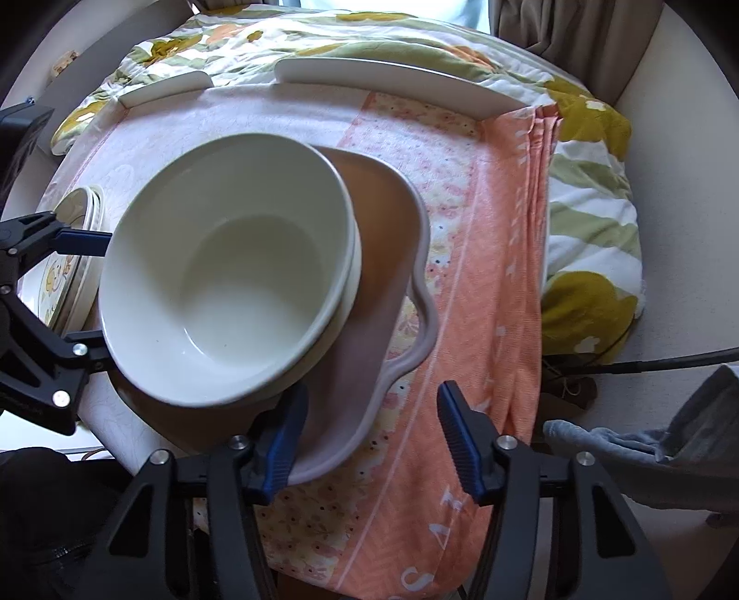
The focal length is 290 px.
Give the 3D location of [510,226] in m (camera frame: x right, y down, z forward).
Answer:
(0.092, -0.058, 0.164)

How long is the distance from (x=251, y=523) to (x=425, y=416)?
11.2cm

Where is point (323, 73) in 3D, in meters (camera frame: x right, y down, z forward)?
(-0.046, -0.241, 0.204)

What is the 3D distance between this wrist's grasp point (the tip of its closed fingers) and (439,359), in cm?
4.7

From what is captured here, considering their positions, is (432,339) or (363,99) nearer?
(432,339)

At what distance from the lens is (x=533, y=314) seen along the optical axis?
0.122 m

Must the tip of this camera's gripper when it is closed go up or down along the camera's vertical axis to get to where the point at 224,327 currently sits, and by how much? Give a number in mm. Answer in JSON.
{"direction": "up", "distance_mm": 31}

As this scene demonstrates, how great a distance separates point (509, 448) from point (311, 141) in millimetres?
240

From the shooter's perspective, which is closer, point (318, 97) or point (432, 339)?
point (432, 339)

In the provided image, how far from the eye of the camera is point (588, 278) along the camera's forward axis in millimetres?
336

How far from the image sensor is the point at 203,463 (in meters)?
0.068

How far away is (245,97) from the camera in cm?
21.9

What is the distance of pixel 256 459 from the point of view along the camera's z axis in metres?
0.070

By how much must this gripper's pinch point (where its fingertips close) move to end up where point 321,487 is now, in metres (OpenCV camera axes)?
(-0.028, 0.061, 0.008)

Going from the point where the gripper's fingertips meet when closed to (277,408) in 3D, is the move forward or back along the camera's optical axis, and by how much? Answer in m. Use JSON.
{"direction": "back", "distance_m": 0.040}

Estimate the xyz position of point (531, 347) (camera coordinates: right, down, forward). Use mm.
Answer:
(78, 16, 120)

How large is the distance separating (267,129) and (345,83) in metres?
0.092

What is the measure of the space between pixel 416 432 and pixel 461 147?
21.7 centimetres

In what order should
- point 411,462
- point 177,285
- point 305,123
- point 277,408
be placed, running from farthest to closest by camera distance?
1. point 305,123
2. point 411,462
3. point 177,285
4. point 277,408

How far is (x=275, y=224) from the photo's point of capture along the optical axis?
0.122 m

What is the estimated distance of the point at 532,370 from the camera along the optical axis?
0.118 metres

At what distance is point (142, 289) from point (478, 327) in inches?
7.09

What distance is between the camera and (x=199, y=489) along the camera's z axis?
6.0cm

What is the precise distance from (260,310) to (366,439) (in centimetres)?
8.8

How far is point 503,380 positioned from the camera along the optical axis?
0.404 feet

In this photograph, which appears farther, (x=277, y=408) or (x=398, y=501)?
(x=398, y=501)

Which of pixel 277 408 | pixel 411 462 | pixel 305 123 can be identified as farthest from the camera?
pixel 305 123
